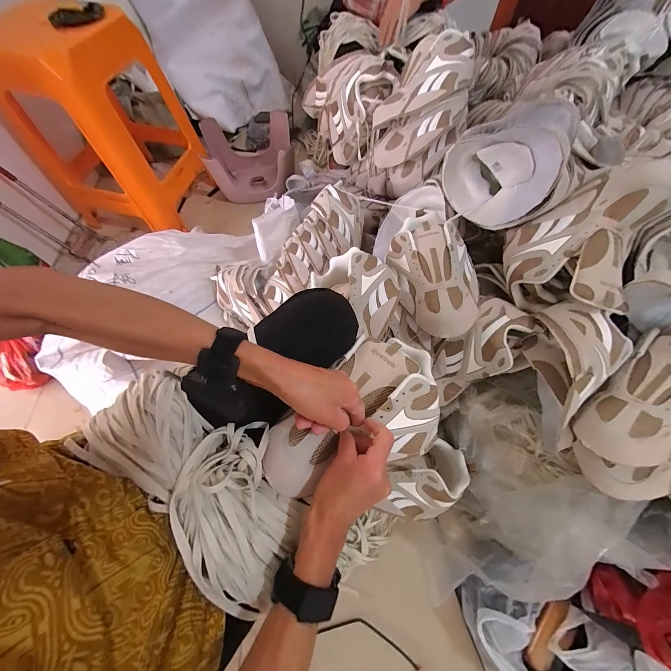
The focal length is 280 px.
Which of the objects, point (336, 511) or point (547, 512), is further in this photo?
point (547, 512)

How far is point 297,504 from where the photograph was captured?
32.5cm

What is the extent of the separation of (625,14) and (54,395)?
2071 mm

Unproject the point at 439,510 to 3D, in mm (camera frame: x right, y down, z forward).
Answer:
(197, 332, 536)

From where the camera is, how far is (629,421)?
0.393 meters

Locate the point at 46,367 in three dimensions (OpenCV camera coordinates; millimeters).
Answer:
(-642, 70, 627)

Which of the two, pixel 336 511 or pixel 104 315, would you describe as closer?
pixel 104 315

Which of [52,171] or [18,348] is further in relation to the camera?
[52,171]

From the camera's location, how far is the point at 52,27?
0.558m

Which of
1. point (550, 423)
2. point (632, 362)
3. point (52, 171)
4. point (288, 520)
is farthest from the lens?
point (52, 171)

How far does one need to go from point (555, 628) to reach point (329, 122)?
1115mm

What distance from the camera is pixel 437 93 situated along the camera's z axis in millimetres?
573

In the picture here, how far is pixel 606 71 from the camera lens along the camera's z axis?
752 mm

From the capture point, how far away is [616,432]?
15.58 inches

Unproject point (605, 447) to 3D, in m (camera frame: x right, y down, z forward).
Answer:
(0.386, 0.161, 0.403)

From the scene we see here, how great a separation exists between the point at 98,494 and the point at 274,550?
179 millimetres

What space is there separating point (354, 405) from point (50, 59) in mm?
914

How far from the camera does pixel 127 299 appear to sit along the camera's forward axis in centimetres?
23.4

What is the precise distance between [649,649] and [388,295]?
1.971 ft

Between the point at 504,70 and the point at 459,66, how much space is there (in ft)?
2.726

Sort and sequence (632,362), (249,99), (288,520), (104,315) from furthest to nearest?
(249,99)
(632,362)
(288,520)
(104,315)

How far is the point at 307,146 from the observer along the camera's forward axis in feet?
3.843

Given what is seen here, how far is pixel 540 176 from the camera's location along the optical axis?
43.4 cm
